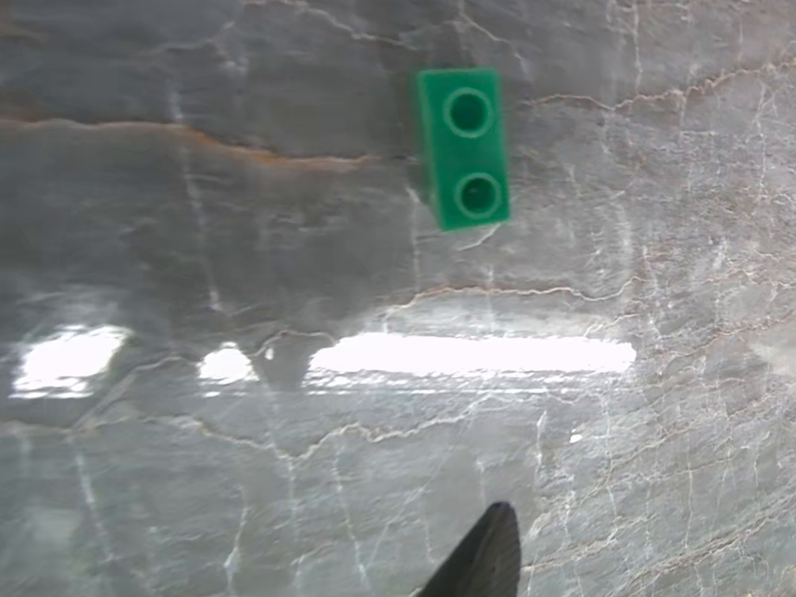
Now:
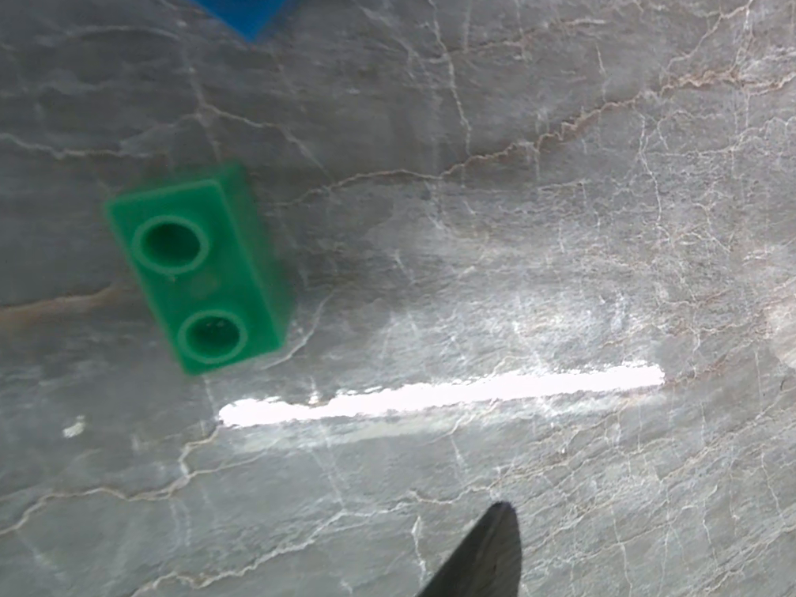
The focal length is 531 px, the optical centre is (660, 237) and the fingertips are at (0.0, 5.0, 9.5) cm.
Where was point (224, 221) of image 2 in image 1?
[495, 104]
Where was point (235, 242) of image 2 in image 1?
[498, 124]
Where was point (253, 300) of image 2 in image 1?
[501, 175]
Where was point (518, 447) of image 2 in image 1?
[628, 362]
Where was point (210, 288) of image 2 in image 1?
[483, 155]
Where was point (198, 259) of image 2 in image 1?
[483, 129]
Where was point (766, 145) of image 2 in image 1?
out of view
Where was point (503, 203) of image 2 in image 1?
[653, 140]
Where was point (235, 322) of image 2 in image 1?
[494, 187]
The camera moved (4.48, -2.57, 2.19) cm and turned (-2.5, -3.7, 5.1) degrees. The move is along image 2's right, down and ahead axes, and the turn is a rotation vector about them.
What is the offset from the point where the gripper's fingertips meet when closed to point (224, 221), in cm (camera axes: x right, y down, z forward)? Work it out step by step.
Same point in image 1: (495, 104)
Lens distortion: small
Corrected for the turn = (495, 104) rotated by (2.5, 3.7, -5.1) degrees = (518, 95)
Shift in x = 518 − 224 = 294 px
Pixels from centre = 518 − 660 = -142 px
Depth = (focal length × move right − pixels from centre × move ahead) / shift = (531 × 4.48 − (-142) × 2.19) / 294 = (2378.88 − (-310.98)) / 294 = 2689.86 / 294 = 9.1 cm
Right of the camera = (x − centre x) × depth / focal length = (224 − 660) × 9.1 / 531 = -7.5 cm
Down from the camera = (y − centre y) × depth / focal length = (221 − 237) × 9.1 / 531 = -0.3 cm
Offset = (right, down, depth) − fingertips = (-7.5, -0.3, 9.1) − (0.0, 5.0, 9.5) = (-7.5, -5.3, -0.4) cm
Would closing now pinch that exact spot? no
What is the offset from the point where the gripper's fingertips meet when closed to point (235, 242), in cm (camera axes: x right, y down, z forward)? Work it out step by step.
Same point in image 1: (498, 124)
Lens distortion: small
Corrected for the turn = (498, 124) rotated by (2.5, 3.7, -5.1) degrees = (523, 115)
Shift in x = 523 − 235 = 288 px
Pixels from centre = 523 − 660 = -137 px
Depth = (focal length × move right − pixels from centre × move ahead) / shift = (531 × 4.48 − (-137) × 2.19) / 288 = (2378.88 − (-300.03)) / 288 = 2678.91 / 288 = 9.3 cm
Right of the camera = (x − centre x) × depth / focal length = (235 − 660) × 9.3 / 531 = -7.4 cm
Down from the camera = (y − centre y) × depth / focal length = (242 − 237) × 9.3 / 531 = 0.1 cm
Offset = (right, down, depth) − fingertips = (-7.4, 0.1, 9.3) − (0.0, 5.0, 9.5) = (-7.4, -4.9, -0.2) cm
Would closing now pinch that exact spot? no
